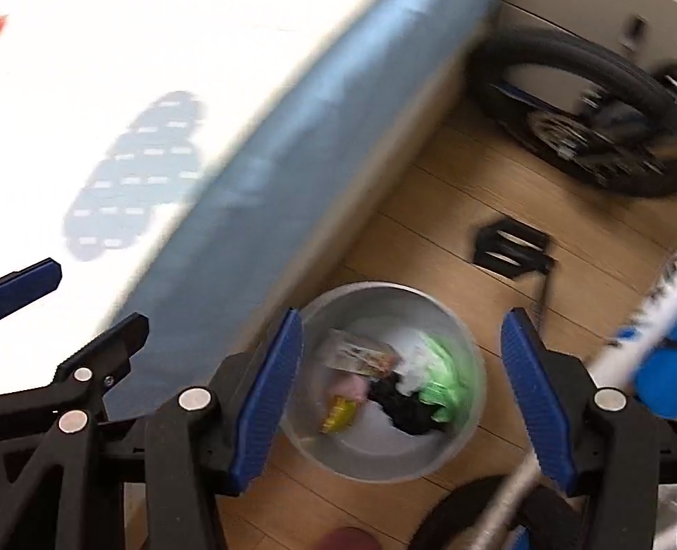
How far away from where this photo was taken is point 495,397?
68.1 cm

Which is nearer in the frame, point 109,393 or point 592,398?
point 592,398

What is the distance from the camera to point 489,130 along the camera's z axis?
829mm

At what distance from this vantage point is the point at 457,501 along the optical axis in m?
0.549

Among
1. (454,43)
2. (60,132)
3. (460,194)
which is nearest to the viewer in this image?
(60,132)

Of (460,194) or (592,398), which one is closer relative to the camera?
(592,398)

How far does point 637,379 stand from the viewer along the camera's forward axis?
0.330m

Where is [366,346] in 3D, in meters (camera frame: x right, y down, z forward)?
(0.042, 0.115, 0.683)

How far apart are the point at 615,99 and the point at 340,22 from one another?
0.438 meters

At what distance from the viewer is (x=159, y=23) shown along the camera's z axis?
354 mm

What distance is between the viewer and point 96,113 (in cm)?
32.4

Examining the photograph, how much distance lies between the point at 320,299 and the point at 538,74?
49.8 cm

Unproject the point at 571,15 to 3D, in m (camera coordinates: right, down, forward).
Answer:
(0.339, -0.380, 0.484)

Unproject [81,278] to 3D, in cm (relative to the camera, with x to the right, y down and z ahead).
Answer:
(-18.7, 1.0, 27.5)

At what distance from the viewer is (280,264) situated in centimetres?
44.0

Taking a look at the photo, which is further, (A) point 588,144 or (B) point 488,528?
(A) point 588,144

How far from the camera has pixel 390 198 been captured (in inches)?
31.85

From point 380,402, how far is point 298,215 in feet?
1.235

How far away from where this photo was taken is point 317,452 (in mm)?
472

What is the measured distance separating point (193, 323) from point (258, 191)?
0.125 m

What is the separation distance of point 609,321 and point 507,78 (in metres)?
0.485

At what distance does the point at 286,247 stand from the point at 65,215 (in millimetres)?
214

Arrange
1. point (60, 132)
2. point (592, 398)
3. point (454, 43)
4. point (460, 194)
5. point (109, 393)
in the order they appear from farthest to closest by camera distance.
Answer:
1. point (460, 194)
2. point (454, 43)
3. point (60, 132)
4. point (109, 393)
5. point (592, 398)
